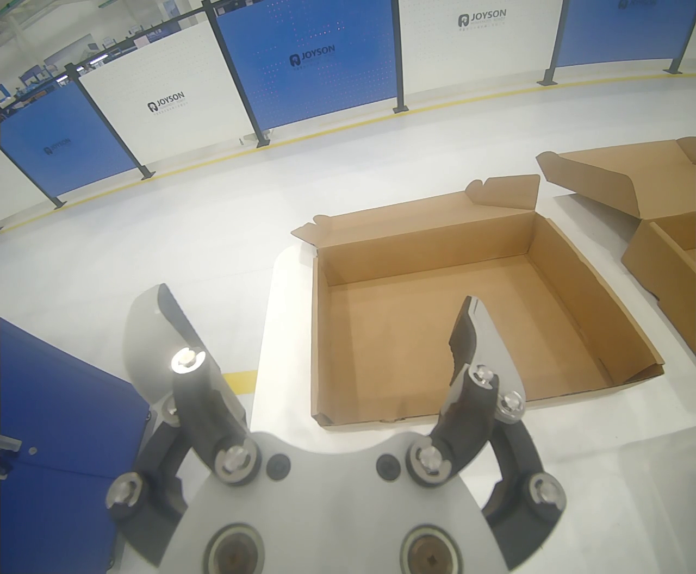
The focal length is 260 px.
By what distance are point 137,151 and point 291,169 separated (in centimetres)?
205.0

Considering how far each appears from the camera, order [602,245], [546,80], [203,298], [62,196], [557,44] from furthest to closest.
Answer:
[62,196] → [546,80] → [557,44] → [203,298] → [602,245]

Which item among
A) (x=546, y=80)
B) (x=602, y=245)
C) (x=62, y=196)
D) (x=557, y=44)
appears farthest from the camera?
(x=62, y=196)

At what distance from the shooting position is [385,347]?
1.109 feet

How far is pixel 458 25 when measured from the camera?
2.071 meters

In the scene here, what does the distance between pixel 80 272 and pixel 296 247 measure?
2568 millimetres

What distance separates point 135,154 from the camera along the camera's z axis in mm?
2925

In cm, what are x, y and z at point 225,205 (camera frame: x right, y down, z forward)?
(-95.2, -69.4, 221.5)

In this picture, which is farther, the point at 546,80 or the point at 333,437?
the point at 546,80

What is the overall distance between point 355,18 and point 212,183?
1.912 m

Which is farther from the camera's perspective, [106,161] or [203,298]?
[106,161]

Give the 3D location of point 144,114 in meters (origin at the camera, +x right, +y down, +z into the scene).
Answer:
(-2.021, -1.806, 2.590)

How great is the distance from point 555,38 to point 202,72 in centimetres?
330.0

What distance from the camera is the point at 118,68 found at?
223.1 centimetres

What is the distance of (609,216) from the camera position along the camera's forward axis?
0.397 meters

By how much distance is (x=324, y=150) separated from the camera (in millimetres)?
2446

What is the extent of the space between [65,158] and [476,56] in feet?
15.167

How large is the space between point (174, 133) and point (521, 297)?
11.818 ft

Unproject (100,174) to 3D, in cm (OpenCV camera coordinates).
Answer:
(-295.1, -139.6, 306.9)

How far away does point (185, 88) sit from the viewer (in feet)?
7.986

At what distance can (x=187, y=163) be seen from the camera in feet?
9.993

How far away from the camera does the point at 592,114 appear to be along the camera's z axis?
194.5 centimetres

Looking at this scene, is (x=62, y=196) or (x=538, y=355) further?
(x=62, y=196)
